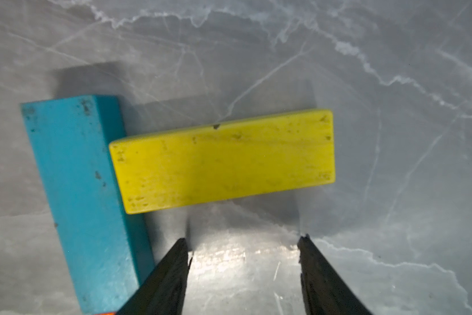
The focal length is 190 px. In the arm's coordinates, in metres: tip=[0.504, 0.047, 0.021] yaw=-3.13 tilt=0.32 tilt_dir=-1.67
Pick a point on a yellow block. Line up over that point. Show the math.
Yellow block: at (179, 167)
Spot straight below the gripper: (245, 240)
Gap right in the picture ≈ -0.028 m
Gap up in the picture ≈ 0.042 m
Picture right, in the arm's axes = (cos(yaw), sin(yaw)) = (cos(-3.13), sin(-3.13)) = (-1.000, -0.012)
Picture up, in the arm's axes = (-sin(yaw), cos(yaw)) = (0.012, -1.000)
Move = gap right × picture right + gap up × picture up = -0.028 × (-1.000, -0.012) + 0.042 × (0.012, -1.000) = (0.029, -0.042) m
New position = tip + move = (0.504, 0.047) + (0.029, -0.042) = (0.533, 0.005) m
Length of the move = √(0.029² + (-0.042)²) = 0.051 m
Already lined up (within 0.02 m)? 0.051 ≥ 0.02, so no
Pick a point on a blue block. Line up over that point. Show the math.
Blue block: at (72, 127)
Spot straight below the gripper: (245, 240)
Gap right in the picture ≈ -0.068 m
Gap up in the picture ≈ 0.058 m
Picture right, in the arm's axes = (cos(yaw), sin(yaw)) = (cos(-3.13), sin(-3.13)) = (-1.000, -0.012)
Picture up, in the arm's axes = (-sin(yaw), cos(yaw)) = (0.012, -1.000)
Move = gap right × picture right + gap up × picture up = -0.068 × (-1.000, -0.012) + 0.058 × (0.012, -1.000) = (0.069, -0.057) m
New position = tip + move = (0.504, 0.047) + (0.069, -0.057) = (0.573, -0.010) m
Length of the move = √(0.069² + (-0.057)²) = 0.089 m
Already lined up (within 0.02 m)? 0.089 ≥ 0.02, so no
